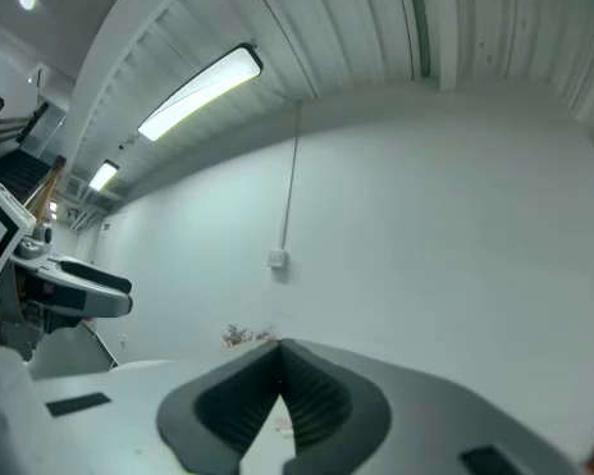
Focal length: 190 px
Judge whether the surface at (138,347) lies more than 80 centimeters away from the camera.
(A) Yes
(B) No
(A)
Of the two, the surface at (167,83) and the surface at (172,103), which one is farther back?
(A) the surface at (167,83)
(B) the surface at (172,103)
(A)
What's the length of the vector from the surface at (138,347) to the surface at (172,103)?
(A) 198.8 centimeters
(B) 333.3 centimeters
(A)
